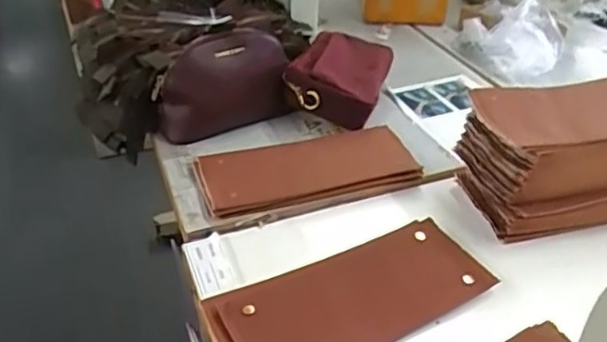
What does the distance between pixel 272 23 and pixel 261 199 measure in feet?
1.02

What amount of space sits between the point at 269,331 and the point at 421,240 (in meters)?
0.20

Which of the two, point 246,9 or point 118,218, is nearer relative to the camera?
point 246,9

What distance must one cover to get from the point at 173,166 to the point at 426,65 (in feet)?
1.44

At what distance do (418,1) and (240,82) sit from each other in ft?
1.41

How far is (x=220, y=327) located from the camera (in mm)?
553

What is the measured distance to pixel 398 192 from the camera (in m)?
0.71

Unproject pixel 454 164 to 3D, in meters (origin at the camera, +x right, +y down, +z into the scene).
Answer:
(0.183, -0.008, 0.737)

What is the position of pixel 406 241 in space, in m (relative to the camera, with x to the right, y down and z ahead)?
(0.108, 0.074, 0.640)

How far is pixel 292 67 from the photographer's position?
0.80m

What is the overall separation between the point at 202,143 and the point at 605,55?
72.9 centimetres

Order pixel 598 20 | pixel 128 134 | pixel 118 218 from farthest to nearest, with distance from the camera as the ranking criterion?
1. pixel 118 218
2. pixel 598 20
3. pixel 128 134

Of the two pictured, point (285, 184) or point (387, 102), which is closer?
point (285, 184)

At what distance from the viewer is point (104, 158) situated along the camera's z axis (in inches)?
71.06

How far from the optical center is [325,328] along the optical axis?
0.55 m

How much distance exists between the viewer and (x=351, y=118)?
0.80 m

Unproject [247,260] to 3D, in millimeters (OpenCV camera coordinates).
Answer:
(-61, 97, 660)

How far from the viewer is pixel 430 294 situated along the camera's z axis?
583mm

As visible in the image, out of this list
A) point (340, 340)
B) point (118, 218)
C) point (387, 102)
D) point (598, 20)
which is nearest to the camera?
point (340, 340)

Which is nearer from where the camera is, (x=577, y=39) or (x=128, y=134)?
(x=128, y=134)

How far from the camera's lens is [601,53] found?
1065mm

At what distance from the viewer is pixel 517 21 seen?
91.9 centimetres

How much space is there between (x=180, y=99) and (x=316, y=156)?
189 millimetres
